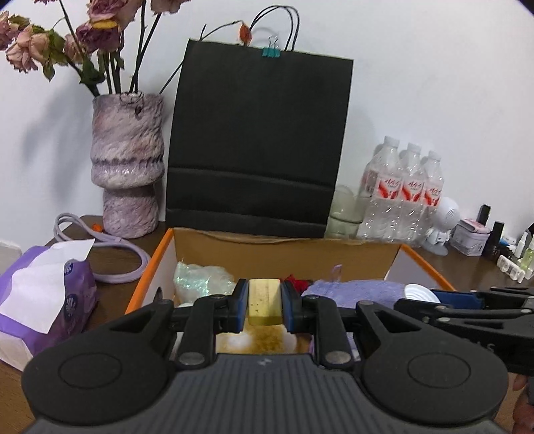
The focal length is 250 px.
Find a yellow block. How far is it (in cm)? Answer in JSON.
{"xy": [264, 291], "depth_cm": 13.2}
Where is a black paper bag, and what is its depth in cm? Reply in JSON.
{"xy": [258, 125], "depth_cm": 33.6}
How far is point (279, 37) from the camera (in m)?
0.365
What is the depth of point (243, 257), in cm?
31.0
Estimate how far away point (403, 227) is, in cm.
49.0
